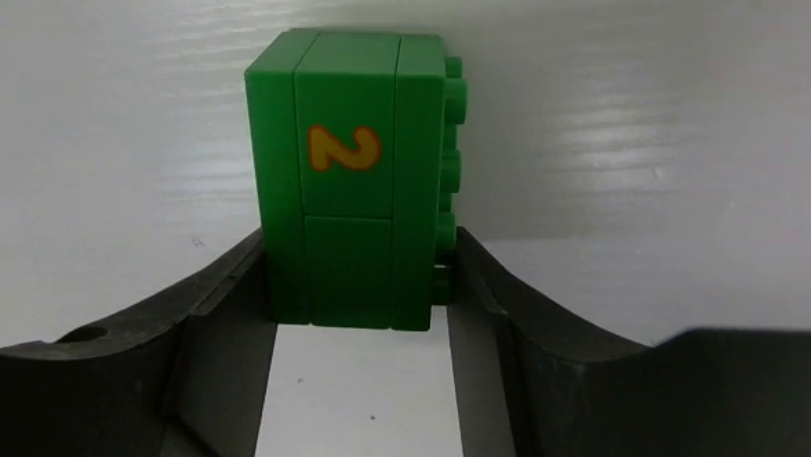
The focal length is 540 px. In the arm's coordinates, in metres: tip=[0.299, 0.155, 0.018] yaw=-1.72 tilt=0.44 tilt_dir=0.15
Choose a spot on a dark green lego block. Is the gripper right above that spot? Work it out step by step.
Dark green lego block: pixel (349, 247)
Where the gripper would land: (363, 236)
Error right in the picture ≈ 0.002 m
Error up in the picture ≈ 0.014 m (measured parallel to the ground, though from here the point appears below the landing spot)
Picture right, in the arm's axes = (cos(yaw), sin(yaw)) = (cos(-1.72), sin(-1.72)) = (-0.149, -0.989)
Picture up, in the arm's axes = (-sin(yaw), cos(yaw)) = (0.989, -0.149)
Move = error right × picture right + error up × picture up = 0.002 × (-0.149, -0.989) + 0.014 × (0.989, -0.149) = (0.014, -0.004) m
Target = tip + move = (0.299, 0.155) + (0.014, -0.004) = (0.313, 0.151) m
Distance to move = √(0.014² + (-0.004)²) = 0.015 m
Lined up (within 0.02 m)? 0.015 < 0.02, so yes
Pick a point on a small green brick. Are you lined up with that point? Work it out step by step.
Small green brick: pixel (266, 78)
Where the gripper would land: (363, 236)
Error right in the picture ≈ -0.013 m
Error up in the picture ≈ 0.053 m
Picture right, in the arm's axes = (cos(yaw), sin(yaw)) = (cos(-1.72), sin(-1.72)) = (-0.149, -0.989)
Picture up, in the arm's axes = (-sin(yaw), cos(yaw)) = (0.989, -0.149)
Move = error right × picture right + error up × picture up = -0.013 × (-0.149, -0.989) + 0.053 × (0.989, -0.149) = (0.054, 0.005) m
Target = tip + move = (0.299, 0.155) + (0.054, 0.005) = (0.353, 0.160) m
Distance to move = √(0.054² + 0.005²) = 0.054 m
Lined up (within 0.02 m)? 0.054 ≥ 0.02, so no
